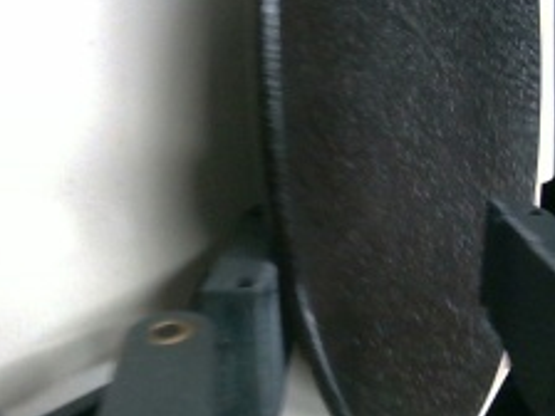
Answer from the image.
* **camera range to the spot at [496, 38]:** 203 mm
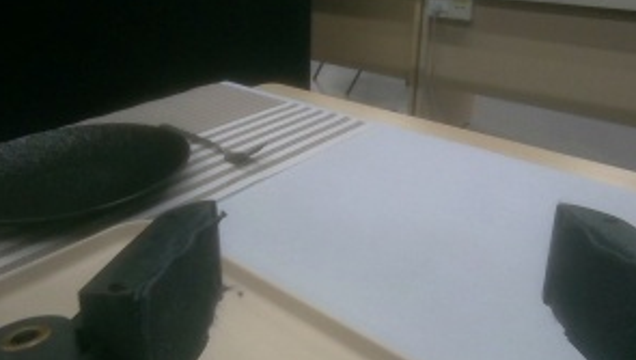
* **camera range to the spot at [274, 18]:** 972 mm
